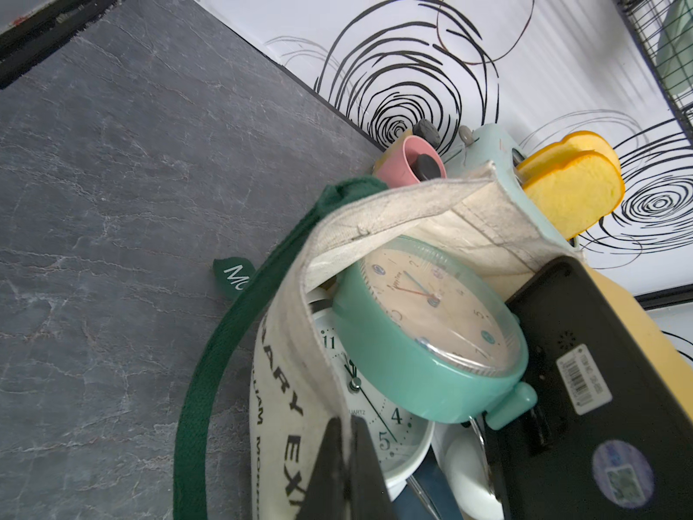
Q1. depth of the teal round clock near (x=425, y=323)
Roughly is fine. Tell me briefly.
A1. About 6 inches from the camera.

Q2. Camera-to-spot at (x=429, y=261) range? Roughly is fine. Answer in a sentence.
A2. I'd say 8 inches.

Q3. So which is further, the spot at (x=495, y=285) or the spot at (x=663, y=229)? Answer in a sentence.
A3. The spot at (x=663, y=229) lies farther out.

Q4. Need depth of the spot at (x=345, y=157) from the camera. Roughly is fine. Answer in a sentence.
A4. I'd say 18 inches.

Q5. Relative to the camera, is the spot at (x=656, y=456) farther off than the spot at (x=469, y=294)? Write 1 for yes and 0 for no.
A5. 0

Q6. Estimate the real-world distance between the spot at (x=469, y=294) and the teal round clock near (x=425, y=323). Roughly is fine. Tell me briefly.
A6. roughly 2 inches

Q7. If I'm looking through this camera, how far away is the spot at (x=383, y=264)? Roughly is fine. Tell me briefly.
A7. 7 inches or so.

Q8. Not the pixel distance, the real one: how far is the spot at (x=383, y=264) from the spot at (x=495, y=285)? Roughly is fine. Tell me briefly.
A8. Somewhere around 4 inches.

